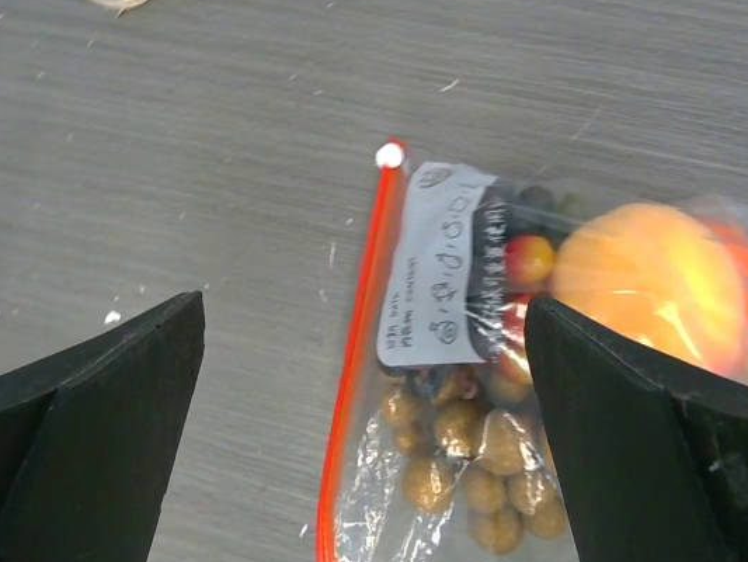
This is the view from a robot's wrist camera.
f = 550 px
Q: How far am I from the bag seen at x=441, y=481, measured at the fingertips, in cm? Reply in plain English.
A: 15.4 cm.
